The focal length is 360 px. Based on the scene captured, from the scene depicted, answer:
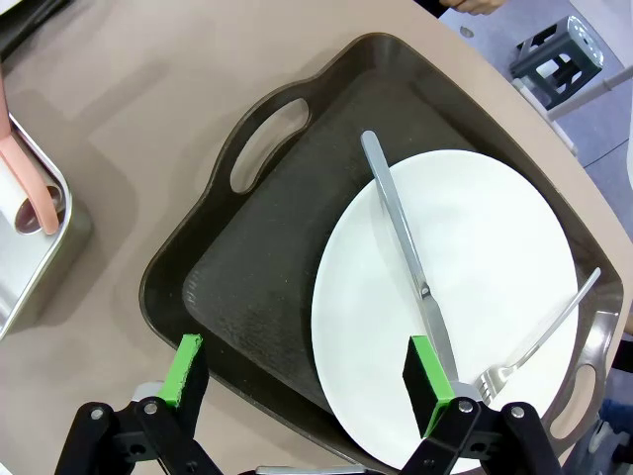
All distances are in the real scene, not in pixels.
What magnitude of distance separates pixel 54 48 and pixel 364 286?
340mm

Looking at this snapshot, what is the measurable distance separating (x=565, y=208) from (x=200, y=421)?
0.37 m

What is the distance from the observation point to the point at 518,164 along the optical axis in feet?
0.95

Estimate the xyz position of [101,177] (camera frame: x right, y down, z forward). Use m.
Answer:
(-0.159, -0.049, 0.227)

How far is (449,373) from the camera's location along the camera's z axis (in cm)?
24.8

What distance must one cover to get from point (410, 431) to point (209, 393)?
0.483 ft

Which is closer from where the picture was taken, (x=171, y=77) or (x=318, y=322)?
(x=318, y=322)

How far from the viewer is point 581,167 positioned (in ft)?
1.08

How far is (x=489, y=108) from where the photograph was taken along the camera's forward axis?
306mm

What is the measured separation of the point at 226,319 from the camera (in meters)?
0.23

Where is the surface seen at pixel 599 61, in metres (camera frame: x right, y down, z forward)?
(1.166, -0.752, 1.001)

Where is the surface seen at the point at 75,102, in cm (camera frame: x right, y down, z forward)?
(-19.6, -11.5, 22.8)

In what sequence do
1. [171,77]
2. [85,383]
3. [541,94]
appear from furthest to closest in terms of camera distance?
[541,94] > [171,77] > [85,383]

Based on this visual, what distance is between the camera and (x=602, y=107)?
4.745 ft

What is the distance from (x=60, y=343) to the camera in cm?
20.7

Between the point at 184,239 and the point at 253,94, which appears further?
the point at 253,94

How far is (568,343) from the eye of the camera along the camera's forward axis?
0.874 ft

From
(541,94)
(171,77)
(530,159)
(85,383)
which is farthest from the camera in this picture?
(541,94)

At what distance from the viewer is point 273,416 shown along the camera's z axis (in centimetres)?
19.9

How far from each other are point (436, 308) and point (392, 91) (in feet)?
0.59

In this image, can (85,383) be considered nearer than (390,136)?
Yes

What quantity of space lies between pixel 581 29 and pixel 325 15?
1508 millimetres

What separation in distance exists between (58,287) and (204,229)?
0.12 metres
